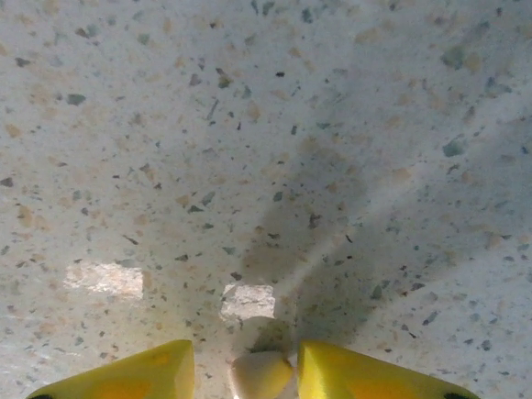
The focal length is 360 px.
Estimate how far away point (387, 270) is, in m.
0.085
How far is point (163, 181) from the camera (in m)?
0.079
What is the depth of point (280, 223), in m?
0.082
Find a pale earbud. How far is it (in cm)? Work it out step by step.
Pixel: (260, 375)
Edges: (228, 377), (276, 397)
Apparent span = √((276 - 228)² + (397 - 377)²) = 52 px
Physical span ≈ 1.3 cm
Distance = focal length × physical span / apparent span = 360 × 1.3 / 52 = 9.0 cm
